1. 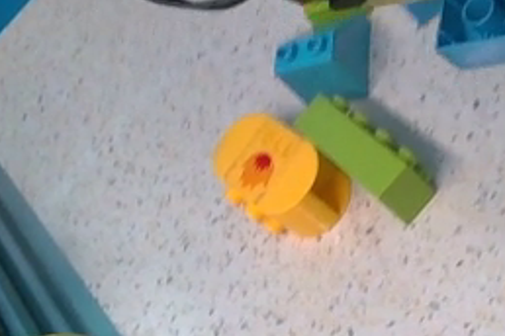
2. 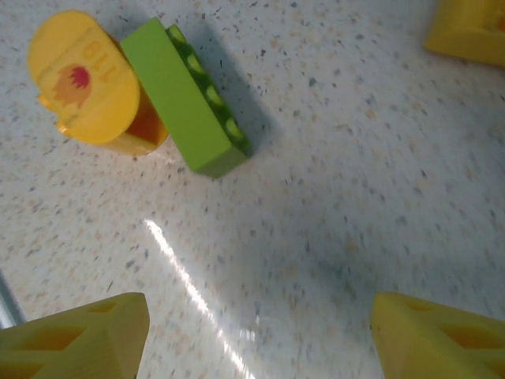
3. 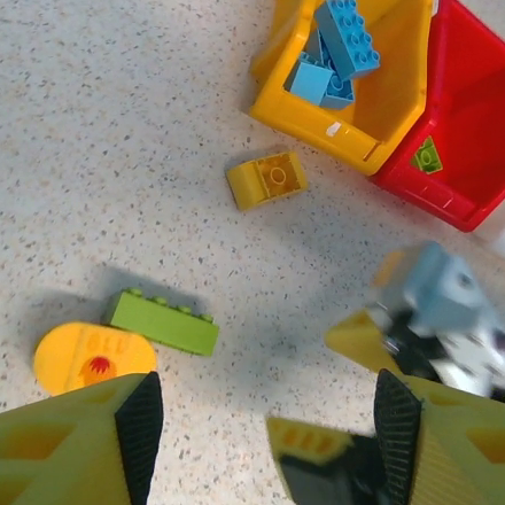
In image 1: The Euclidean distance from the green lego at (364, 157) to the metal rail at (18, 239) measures 247 millimeters.
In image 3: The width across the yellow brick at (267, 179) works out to 30 millimeters.
